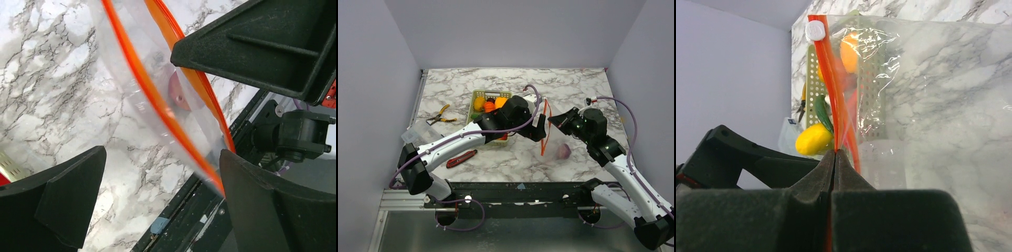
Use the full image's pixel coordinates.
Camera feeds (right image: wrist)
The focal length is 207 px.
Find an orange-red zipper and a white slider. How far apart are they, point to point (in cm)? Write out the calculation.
Orange-red zipper: at (833, 90), depth ≈ 13.8 cm
White slider: at (815, 30), depth ≈ 13.5 cm
Difference in the image plane ≈ 4.1 cm
Depth difference = 13.8 - 13.5 = 0.3 cm
Straight-line distance = √(difference in the image plane² + depth difference²) = √(4.1² + 0.3²) = 4.1 cm
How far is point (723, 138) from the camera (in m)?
0.20
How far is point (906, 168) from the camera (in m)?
0.38
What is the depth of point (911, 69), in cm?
38.1
